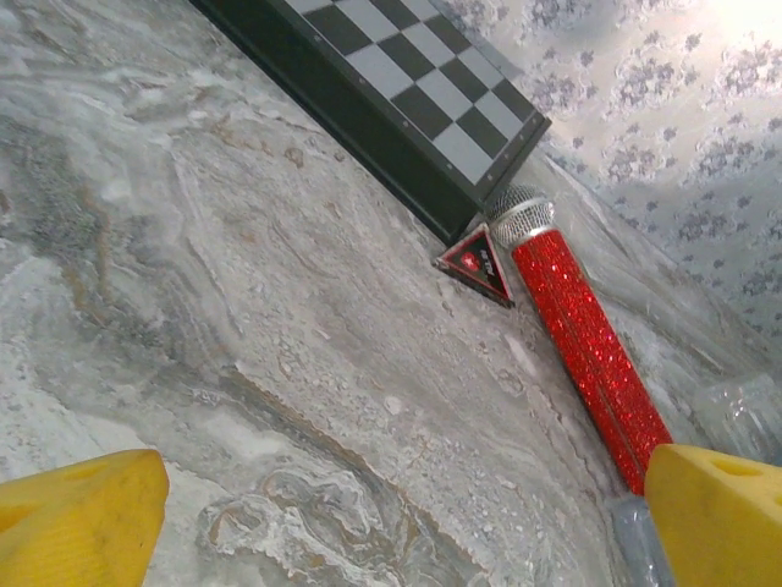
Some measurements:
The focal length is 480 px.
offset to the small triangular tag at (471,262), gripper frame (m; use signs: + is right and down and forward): (0.05, 0.05, 0.25)
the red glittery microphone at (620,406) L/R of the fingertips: right
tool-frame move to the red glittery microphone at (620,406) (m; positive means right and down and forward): (0.14, 0.13, 0.18)
